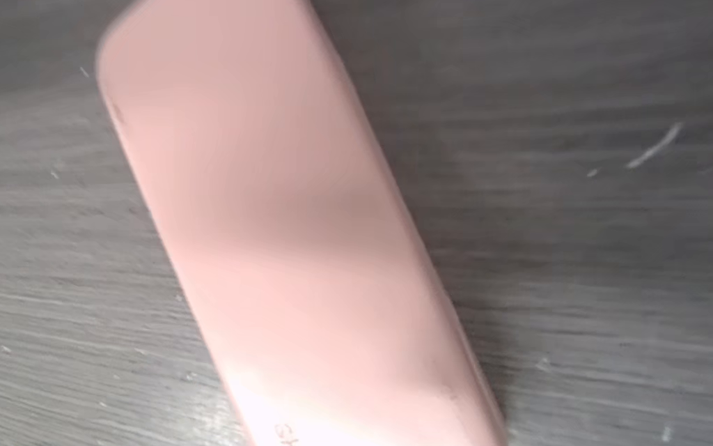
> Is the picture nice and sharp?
No, it's rather soft and blurry.
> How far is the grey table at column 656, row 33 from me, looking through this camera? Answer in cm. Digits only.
13.3
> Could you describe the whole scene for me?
A long, smooth pink object with rounded corners, which looks like a case, lies at a slant on a grey wood-grain surface. The surface has a few pale scratches or marks, and the object runs out of view at the top and bottom. Nothing else is plainly visible around it.
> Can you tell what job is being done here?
Not clear; no action is visible.
